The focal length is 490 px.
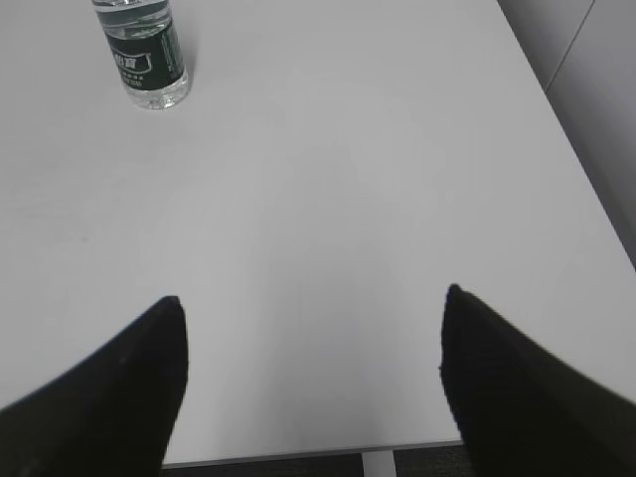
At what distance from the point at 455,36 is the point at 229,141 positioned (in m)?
0.300

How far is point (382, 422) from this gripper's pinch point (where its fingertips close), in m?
0.225

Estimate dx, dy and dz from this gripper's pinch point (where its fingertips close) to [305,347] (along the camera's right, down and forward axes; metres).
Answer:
(-0.009, 0.064, 0.222)

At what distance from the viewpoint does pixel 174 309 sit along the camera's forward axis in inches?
4.27

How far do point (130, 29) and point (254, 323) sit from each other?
25.7 cm

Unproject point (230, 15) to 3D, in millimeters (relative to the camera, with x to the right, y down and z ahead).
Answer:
(-104, -237, 567)

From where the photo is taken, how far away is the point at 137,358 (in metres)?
0.090

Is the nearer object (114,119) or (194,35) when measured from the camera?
(114,119)

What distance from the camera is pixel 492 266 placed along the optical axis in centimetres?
38.7

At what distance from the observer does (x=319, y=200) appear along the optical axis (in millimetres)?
418

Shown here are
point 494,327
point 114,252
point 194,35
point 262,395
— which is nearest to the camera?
point 494,327

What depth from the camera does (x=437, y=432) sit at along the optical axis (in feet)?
1.029

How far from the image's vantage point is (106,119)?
46.1 cm

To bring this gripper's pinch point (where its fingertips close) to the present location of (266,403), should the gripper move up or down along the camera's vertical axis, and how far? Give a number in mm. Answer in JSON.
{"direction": "down", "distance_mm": 95}

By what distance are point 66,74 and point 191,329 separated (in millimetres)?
314

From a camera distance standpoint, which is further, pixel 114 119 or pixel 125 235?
pixel 114 119

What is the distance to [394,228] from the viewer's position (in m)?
0.405

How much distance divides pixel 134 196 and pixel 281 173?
0.126 m

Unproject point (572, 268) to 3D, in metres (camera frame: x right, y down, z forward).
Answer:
(0.200, 0.038, 0.389)

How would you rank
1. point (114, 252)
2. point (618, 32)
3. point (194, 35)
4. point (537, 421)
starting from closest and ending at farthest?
point (537, 421), point (114, 252), point (618, 32), point (194, 35)

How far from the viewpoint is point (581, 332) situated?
358 millimetres

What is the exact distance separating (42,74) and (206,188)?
8.93 inches

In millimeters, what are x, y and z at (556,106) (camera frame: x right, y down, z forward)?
(271, -130, 562)

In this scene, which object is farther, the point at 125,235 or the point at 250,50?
the point at 250,50

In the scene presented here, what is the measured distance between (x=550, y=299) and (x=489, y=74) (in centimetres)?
26.8

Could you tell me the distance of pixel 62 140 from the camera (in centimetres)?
44.3

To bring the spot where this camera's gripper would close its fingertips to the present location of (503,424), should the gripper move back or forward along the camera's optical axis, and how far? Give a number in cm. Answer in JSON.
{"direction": "back", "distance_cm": 3.3}
